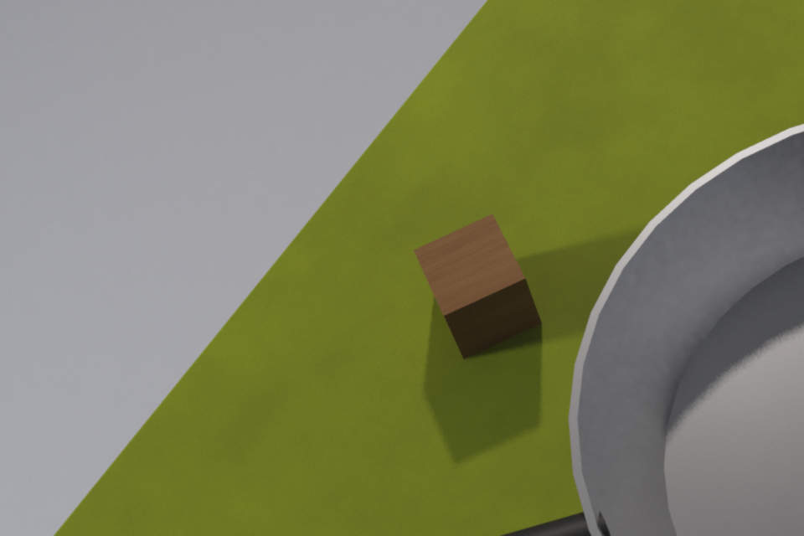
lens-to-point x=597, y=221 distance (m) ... 0.661
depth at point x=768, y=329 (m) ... 0.611
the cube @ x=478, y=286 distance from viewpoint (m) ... 0.619
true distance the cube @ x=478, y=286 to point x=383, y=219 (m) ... 0.082
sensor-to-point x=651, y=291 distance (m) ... 0.601
